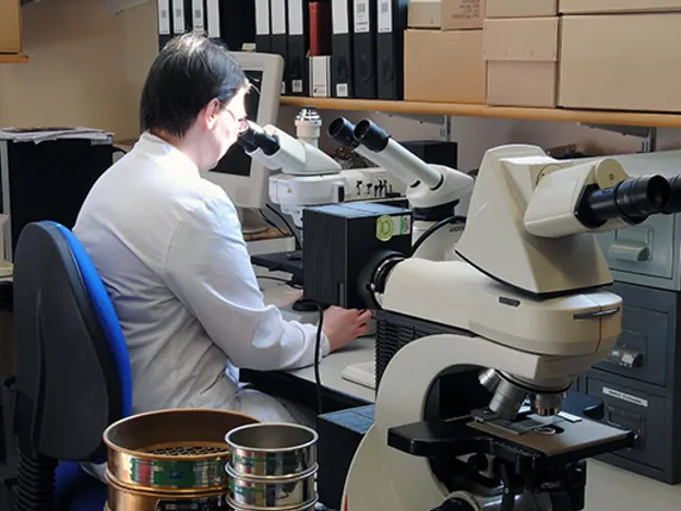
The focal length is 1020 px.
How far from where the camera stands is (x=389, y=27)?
7.74 ft

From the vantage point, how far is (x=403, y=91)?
2380mm

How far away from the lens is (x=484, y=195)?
3.56 ft

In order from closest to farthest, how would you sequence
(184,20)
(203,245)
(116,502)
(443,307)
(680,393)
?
(116,502), (443,307), (680,393), (203,245), (184,20)

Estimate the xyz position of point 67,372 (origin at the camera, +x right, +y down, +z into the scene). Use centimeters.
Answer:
(-48, 21, 178)

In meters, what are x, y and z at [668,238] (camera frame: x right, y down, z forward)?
(0.47, -0.02, 1.46)

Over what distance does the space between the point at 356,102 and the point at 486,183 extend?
1.42m

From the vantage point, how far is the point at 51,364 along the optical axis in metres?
1.80

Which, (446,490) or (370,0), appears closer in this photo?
(446,490)

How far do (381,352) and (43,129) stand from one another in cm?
202

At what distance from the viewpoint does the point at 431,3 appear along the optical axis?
7.41ft

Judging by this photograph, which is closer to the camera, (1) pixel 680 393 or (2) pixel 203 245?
(1) pixel 680 393

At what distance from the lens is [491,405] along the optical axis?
1145mm

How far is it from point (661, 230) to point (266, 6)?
4.90 feet

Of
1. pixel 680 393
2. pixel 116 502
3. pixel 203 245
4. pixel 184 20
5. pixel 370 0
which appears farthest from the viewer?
pixel 184 20

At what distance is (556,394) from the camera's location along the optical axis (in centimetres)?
108

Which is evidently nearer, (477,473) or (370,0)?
(477,473)

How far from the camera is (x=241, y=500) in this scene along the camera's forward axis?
0.90 metres

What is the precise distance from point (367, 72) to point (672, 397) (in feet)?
4.03

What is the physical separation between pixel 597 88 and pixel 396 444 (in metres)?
0.96

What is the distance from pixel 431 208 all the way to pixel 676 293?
0.52 meters

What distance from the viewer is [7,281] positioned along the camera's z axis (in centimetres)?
267

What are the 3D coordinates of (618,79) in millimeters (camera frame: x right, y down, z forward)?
(481, -305, 1777)
